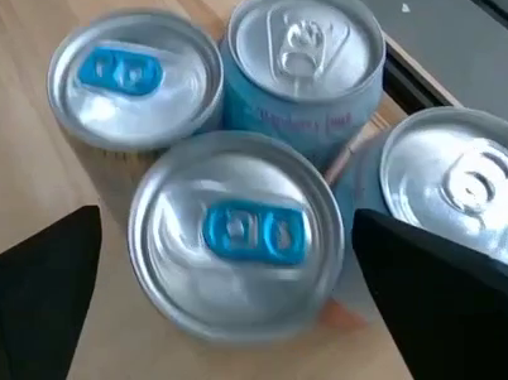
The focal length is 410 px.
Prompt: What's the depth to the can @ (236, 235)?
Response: 9.9 centimetres

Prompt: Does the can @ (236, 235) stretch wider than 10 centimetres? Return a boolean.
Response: false

